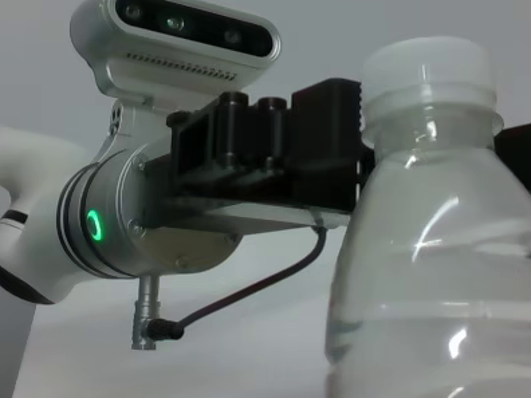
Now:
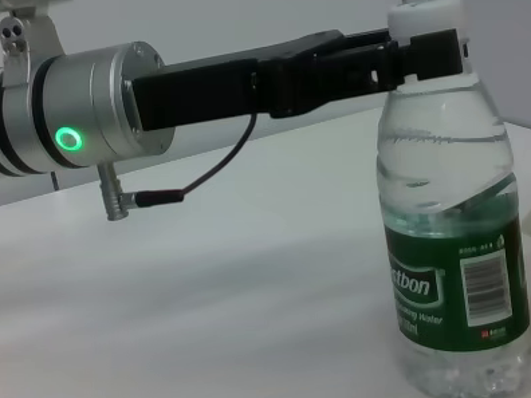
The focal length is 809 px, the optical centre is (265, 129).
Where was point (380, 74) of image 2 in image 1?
moved
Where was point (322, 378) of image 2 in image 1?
out of view
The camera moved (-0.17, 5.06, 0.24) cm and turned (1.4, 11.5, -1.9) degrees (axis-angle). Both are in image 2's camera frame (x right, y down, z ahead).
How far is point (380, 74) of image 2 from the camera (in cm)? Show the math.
In image 1: it moved, so can't triangulate
Depth by eye ≈ 34.4 cm
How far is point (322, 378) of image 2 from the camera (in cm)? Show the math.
In image 1: out of view, so can't triangulate
Depth by eye ≈ 40.9 cm
